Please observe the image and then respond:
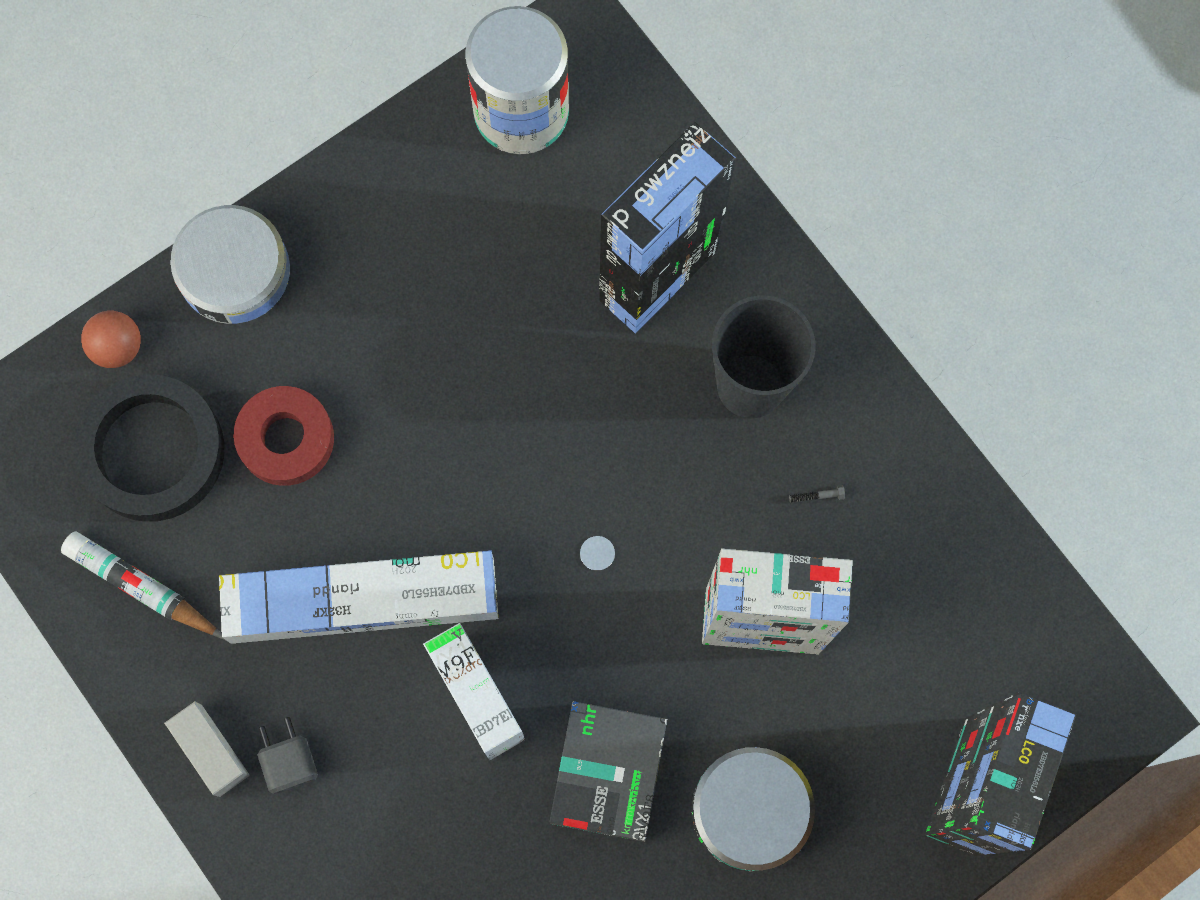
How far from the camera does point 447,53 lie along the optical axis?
2467 millimetres

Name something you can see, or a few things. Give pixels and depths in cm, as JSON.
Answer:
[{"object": "cup", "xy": [760, 354], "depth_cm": 143.4}]

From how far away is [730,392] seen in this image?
1361 millimetres

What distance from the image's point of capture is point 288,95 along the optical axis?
8.046 feet

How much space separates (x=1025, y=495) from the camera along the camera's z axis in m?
2.34

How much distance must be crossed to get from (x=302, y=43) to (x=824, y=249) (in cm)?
72.3

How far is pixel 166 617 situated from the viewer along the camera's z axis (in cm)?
138.4

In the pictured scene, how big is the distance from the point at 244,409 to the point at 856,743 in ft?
1.67

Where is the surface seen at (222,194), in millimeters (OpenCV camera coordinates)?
(-478, -324, 2421)

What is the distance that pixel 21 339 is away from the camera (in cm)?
237.5

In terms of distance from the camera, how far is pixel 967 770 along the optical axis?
1.29 metres

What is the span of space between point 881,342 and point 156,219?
4.116 feet

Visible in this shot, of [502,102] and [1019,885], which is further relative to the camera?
[1019,885]

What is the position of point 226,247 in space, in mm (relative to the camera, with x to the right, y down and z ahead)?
(-278, -151, 1424)

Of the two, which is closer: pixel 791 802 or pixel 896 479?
pixel 791 802

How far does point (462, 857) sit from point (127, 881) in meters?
1.00

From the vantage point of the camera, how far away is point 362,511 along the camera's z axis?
1414 mm
